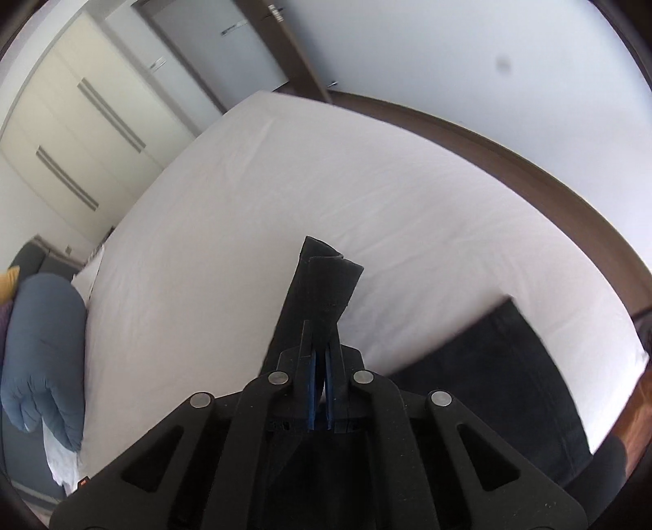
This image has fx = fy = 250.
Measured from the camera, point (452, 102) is 98 cm away.
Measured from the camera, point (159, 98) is 152 cm away.
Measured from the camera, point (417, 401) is 7 cm away.
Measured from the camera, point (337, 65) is 154 cm away.
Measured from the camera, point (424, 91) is 110 cm away.
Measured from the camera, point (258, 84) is 283 cm away.
